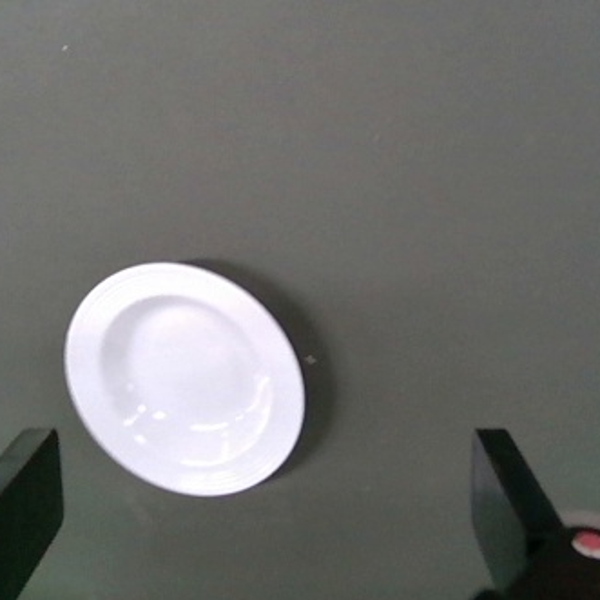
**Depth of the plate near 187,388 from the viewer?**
~62.8 centimeters.

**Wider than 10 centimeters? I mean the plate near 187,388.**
Yes.

